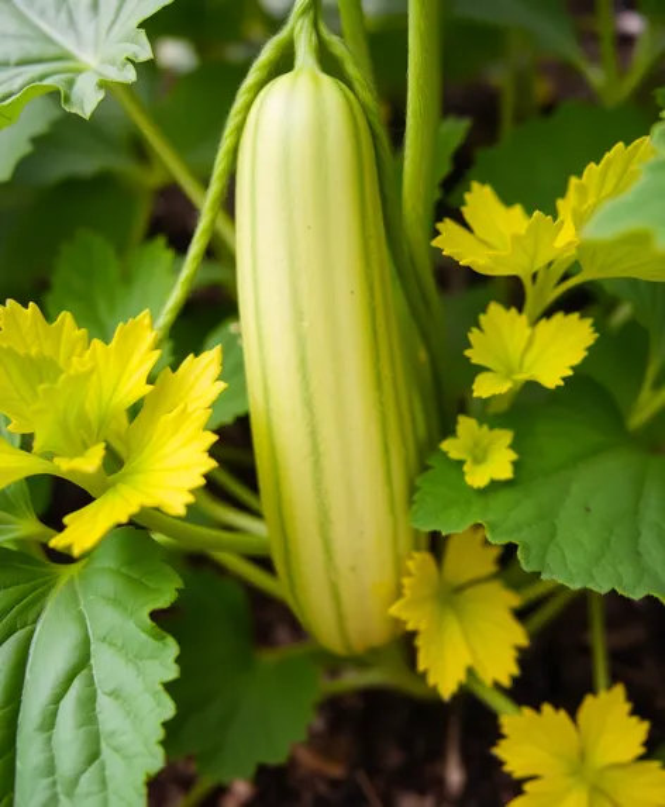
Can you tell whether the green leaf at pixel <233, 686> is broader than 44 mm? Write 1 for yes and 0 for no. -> 1
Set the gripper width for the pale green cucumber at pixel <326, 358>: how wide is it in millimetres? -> 52 mm.
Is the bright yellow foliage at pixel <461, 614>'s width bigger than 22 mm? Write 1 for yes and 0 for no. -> 1
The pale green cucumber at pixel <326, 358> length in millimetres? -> 196 mm.
